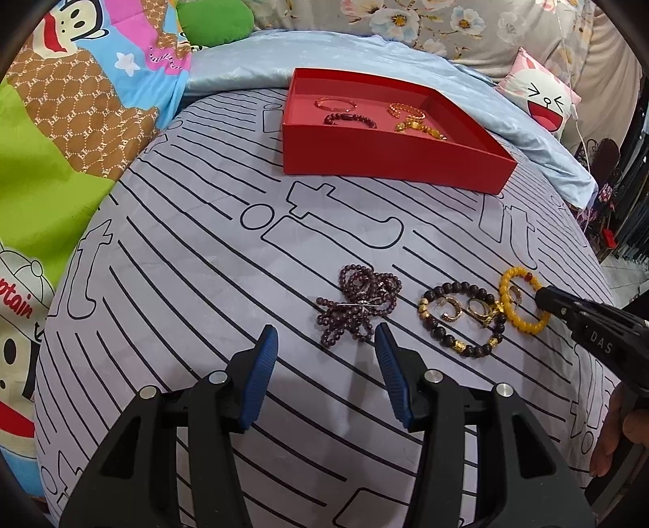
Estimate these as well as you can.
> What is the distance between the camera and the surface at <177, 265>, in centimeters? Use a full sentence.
From where the picture was taken, the surface at <177, 265> is about 14.9 cm away.
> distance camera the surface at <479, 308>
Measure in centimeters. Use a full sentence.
The surface at <479, 308> has a depth from the camera of 15.3 cm.
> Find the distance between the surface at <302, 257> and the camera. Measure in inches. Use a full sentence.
Relative to the camera, the surface at <302, 257> sits at a depth of 6.4 in.
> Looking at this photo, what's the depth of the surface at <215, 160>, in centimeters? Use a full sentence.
The range from the camera to the surface at <215, 160> is 21.6 cm.
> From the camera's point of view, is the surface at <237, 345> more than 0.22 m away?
No
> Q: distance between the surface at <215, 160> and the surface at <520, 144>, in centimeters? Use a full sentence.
Measured point to point, the surface at <215, 160> and the surface at <520, 144> are 60.5 cm apart.
